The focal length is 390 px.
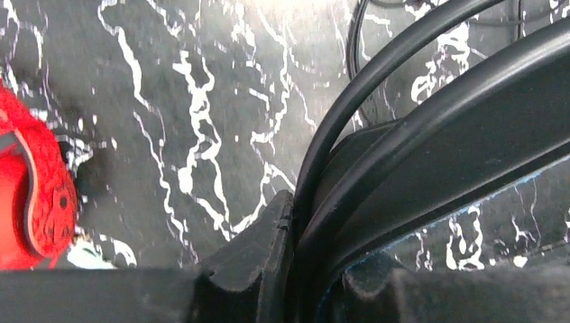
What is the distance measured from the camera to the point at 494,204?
1.227ft

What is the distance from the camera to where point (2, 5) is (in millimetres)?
288

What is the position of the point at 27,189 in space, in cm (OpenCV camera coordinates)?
(-17.3, 1.9, 27.4)

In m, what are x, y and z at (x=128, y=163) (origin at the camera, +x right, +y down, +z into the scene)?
(-0.129, 0.002, 0.333)

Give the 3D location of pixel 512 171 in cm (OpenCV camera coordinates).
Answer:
(4.3, 0.2, 7.1)

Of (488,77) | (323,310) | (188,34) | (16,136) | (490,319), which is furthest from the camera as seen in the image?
(188,34)

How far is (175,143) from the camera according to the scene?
0.331 meters

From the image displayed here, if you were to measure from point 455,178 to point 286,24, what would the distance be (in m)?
0.257

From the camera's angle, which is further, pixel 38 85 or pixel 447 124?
pixel 38 85

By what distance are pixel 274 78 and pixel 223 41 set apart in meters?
0.049

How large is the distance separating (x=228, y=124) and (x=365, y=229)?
0.259 m

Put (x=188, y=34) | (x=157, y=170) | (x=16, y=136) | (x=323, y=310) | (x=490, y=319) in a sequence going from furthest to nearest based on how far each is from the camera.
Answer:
(x=157, y=170) > (x=188, y=34) > (x=16, y=136) > (x=323, y=310) > (x=490, y=319)

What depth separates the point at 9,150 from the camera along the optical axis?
28.2 centimetres

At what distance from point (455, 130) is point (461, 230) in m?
0.338

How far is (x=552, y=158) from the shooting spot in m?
0.068

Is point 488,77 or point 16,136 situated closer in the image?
point 488,77

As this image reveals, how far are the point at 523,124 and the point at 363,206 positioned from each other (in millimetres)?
37

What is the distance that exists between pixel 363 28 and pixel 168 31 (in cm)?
15.3

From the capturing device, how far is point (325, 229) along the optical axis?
0.285ft

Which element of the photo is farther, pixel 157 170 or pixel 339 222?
pixel 157 170

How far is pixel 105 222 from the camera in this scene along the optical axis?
34.9cm

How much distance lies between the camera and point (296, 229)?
114 mm

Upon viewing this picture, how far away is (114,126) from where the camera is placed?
323mm
